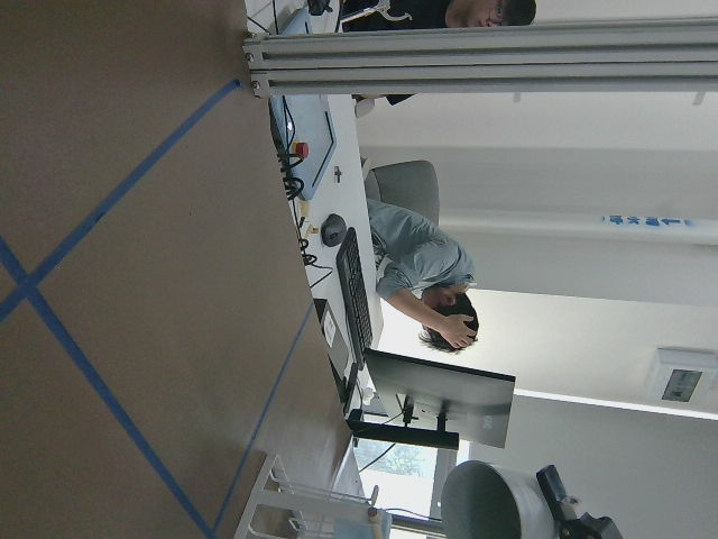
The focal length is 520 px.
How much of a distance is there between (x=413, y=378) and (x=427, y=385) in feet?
0.119

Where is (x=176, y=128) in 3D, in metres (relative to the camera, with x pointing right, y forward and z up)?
(-0.174, 0.497, 0.137)

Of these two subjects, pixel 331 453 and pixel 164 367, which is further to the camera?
pixel 331 453

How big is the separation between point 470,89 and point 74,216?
407 mm

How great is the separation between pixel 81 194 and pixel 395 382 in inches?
35.69

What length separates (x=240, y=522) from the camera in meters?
0.673

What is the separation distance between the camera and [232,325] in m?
0.628

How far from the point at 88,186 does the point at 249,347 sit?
32.7 cm

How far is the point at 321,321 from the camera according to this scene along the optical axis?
3.421 feet

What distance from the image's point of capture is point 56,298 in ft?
1.233

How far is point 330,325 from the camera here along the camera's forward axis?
3.620 ft

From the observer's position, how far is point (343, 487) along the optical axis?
1.136 meters

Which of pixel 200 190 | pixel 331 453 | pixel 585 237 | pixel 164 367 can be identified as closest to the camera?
pixel 164 367

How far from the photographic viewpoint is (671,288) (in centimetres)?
227.3

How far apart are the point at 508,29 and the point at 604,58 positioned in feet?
0.320

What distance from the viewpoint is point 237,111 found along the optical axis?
0.605 metres

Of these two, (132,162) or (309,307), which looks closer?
(132,162)

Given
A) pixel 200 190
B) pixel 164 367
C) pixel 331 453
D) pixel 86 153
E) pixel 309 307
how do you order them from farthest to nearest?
pixel 331 453 → pixel 309 307 → pixel 200 190 → pixel 164 367 → pixel 86 153

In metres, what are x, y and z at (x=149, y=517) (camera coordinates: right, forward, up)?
(-0.199, 0.494, -0.232)

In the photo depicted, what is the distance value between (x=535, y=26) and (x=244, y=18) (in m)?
0.322

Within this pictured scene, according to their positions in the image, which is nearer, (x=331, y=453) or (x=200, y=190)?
(x=200, y=190)

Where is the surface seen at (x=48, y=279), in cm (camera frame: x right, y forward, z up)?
(-22.0, 36.9, -0.5)

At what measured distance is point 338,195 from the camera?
130.5cm
